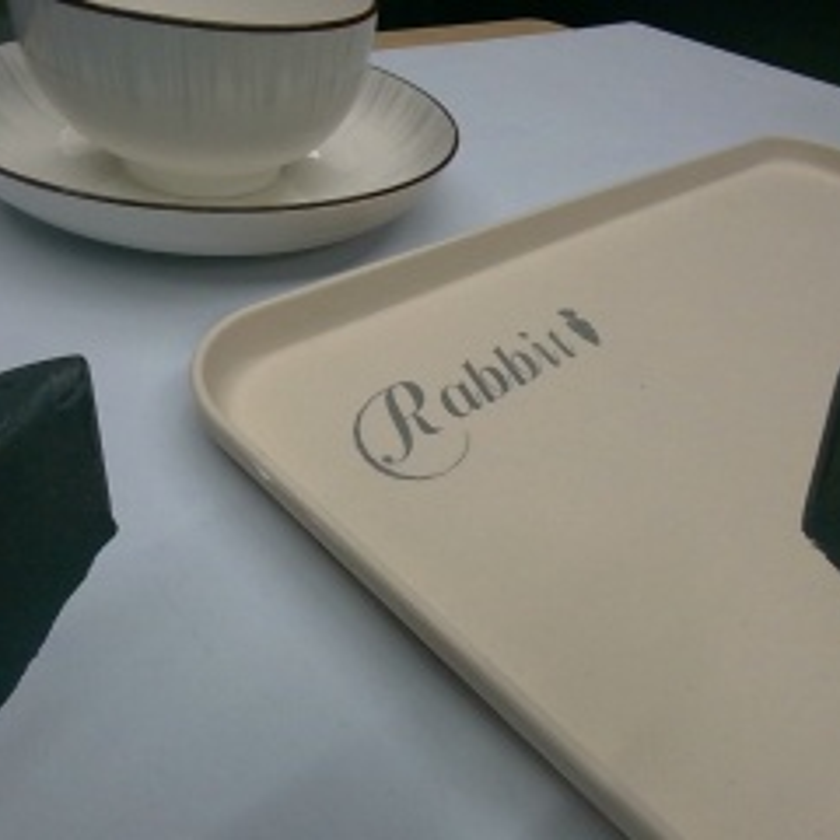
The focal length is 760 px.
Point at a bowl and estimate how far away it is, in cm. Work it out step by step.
Pixel: (194, 89)
Edge pixels: (50, 98), (355, 98)
Span in pixels = 355 − 50 = 305 px
Real span ≈ 9.2 cm
Depth = focal length × real span ÷ span in pixels = 760 × 9.2 ÷ 305 = 22.9 cm
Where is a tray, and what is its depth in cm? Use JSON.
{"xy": [708, 439], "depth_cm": 19.9}
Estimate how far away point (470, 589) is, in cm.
14.8
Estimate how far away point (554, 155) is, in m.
0.366
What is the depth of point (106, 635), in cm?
13.2
